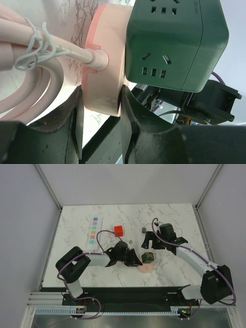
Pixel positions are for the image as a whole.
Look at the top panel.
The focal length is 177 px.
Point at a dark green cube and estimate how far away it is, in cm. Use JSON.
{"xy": [169, 41], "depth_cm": 10.3}
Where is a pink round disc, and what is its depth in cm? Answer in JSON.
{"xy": [104, 72], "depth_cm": 12.1}
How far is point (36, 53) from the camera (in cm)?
7.5
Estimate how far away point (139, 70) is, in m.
0.126
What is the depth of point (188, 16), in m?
0.106
